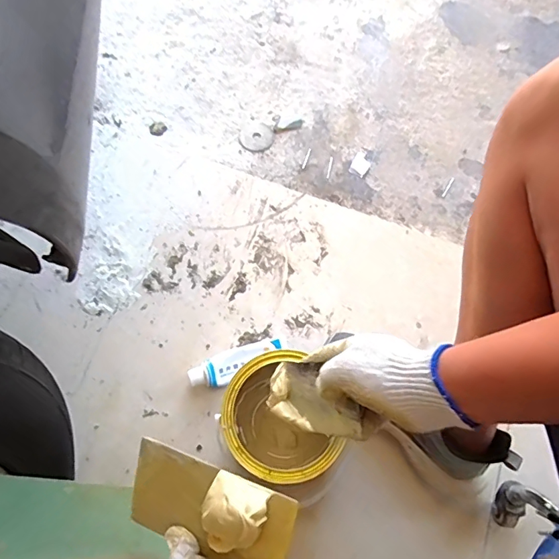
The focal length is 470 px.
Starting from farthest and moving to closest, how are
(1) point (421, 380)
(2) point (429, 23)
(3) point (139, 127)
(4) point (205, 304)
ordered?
(2) point (429, 23)
(3) point (139, 127)
(4) point (205, 304)
(1) point (421, 380)

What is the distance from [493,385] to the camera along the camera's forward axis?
34.3 cm

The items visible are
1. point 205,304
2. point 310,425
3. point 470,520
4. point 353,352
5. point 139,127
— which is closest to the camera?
point 353,352

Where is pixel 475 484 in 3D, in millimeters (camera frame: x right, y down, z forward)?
(262, 274, 627)

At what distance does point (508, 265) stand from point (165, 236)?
576mm

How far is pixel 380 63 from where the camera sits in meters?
0.965

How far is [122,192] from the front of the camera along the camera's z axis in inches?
33.51

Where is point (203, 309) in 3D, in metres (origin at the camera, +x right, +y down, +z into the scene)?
(-0.125, 0.049, 0.772)

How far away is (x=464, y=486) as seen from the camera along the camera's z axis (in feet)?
2.029

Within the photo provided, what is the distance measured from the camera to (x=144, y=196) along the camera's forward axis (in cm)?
85.0

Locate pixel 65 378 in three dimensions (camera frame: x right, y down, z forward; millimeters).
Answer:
(-330, 152, 722)

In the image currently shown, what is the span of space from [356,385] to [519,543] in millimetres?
427

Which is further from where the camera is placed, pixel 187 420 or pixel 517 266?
pixel 187 420

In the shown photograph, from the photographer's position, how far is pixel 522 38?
3.287 feet

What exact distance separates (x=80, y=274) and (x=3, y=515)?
0.437 meters

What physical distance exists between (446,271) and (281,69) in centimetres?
52.9

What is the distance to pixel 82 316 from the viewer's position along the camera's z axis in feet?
2.513

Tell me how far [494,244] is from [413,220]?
0.423 m

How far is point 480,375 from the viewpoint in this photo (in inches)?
13.61

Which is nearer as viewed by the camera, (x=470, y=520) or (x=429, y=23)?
(x=470, y=520)

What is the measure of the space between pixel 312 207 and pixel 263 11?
1.633ft

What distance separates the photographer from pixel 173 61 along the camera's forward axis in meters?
0.971

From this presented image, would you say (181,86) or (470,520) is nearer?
(470,520)
